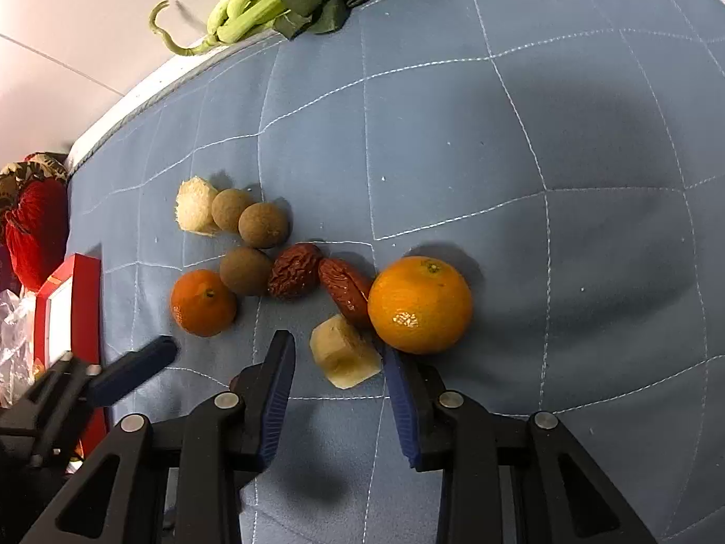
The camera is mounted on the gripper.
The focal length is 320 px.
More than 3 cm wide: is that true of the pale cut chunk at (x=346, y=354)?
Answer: no
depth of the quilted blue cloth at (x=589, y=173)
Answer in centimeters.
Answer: about 8.2 cm
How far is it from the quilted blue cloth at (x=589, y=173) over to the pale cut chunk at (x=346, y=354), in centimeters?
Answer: about 10.5 cm
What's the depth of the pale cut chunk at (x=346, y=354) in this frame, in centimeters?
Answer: about 10.7 cm
